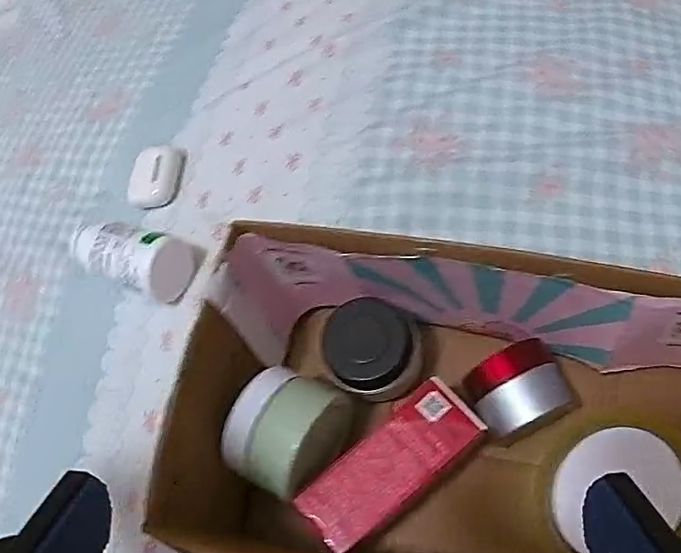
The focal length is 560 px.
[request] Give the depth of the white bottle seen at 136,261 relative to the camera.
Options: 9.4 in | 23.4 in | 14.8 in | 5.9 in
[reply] 14.8 in
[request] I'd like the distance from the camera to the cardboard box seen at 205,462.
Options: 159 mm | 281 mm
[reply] 281 mm
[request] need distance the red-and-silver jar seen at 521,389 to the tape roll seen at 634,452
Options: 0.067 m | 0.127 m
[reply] 0.067 m
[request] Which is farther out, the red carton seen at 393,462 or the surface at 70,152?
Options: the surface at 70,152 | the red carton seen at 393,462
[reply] the surface at 70,152
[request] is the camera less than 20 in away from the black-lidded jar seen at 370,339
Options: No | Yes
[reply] Yes
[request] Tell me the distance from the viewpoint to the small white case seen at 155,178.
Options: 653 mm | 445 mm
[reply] 445 mm
